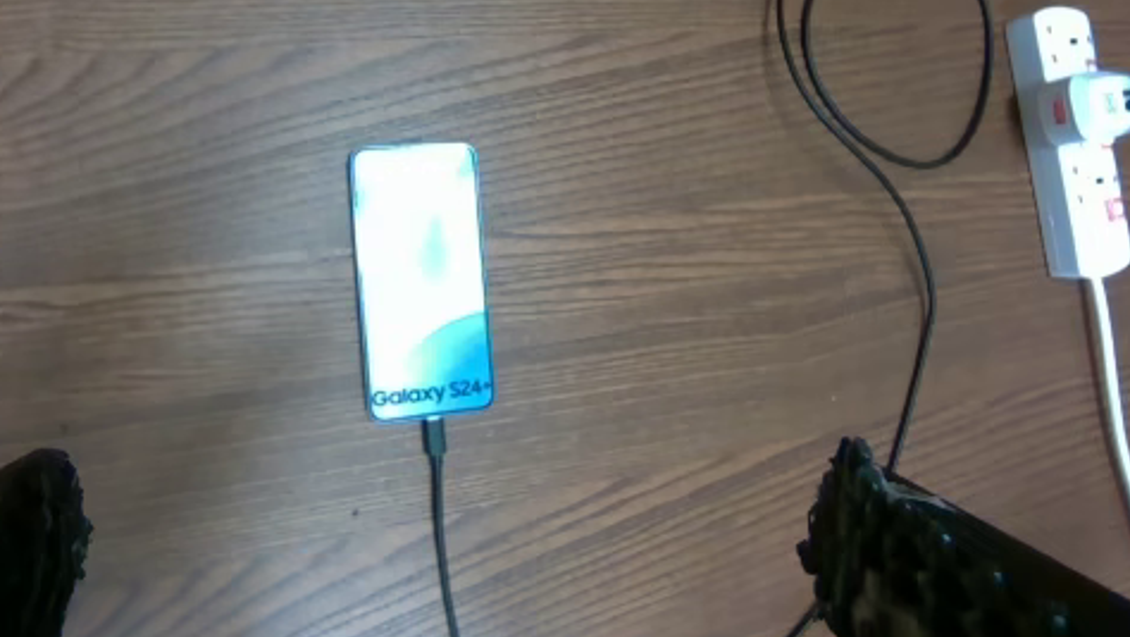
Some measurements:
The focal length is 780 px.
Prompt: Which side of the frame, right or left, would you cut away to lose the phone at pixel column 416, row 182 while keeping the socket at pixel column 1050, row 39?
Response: left

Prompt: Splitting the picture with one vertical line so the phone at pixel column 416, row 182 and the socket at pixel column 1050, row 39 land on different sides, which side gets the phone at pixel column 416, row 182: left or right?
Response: left

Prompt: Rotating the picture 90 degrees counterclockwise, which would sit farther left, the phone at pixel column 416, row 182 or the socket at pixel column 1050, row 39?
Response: the socket

